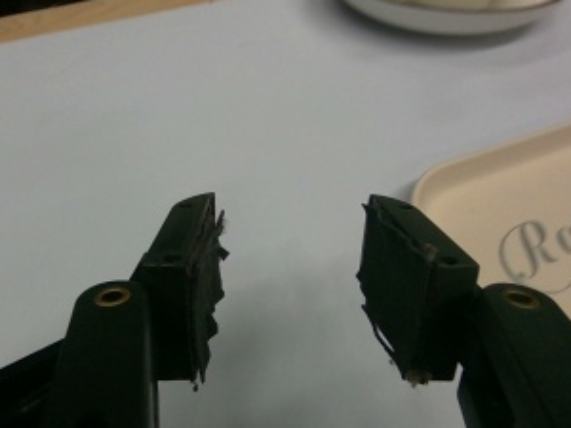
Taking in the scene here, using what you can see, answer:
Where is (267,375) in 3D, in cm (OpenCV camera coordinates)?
(-0.7, 5.8, 14.8)

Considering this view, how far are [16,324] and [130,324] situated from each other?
0.417 feet

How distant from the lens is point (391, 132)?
233 millimetres

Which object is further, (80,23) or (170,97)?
(80,23)

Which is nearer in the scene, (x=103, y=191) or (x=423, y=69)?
(x=103, y=191)

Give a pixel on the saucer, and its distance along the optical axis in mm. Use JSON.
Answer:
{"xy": [459, 19], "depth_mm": 263}

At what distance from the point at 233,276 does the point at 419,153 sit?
12.0cm

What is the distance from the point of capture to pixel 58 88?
10.11 inches

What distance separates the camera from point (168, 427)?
0.135 meters

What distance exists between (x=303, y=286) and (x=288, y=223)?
3.3 cm

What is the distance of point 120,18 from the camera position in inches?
14.00

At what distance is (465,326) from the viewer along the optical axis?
0.077 meters

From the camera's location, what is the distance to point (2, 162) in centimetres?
21.3

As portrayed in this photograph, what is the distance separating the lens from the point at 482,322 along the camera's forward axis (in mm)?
71

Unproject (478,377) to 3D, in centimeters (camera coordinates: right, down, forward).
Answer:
(3.2, 2.7, 7.1)

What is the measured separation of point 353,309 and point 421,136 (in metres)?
0.115

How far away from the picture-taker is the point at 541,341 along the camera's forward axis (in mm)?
63

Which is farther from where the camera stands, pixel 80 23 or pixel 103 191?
pixel 80 23
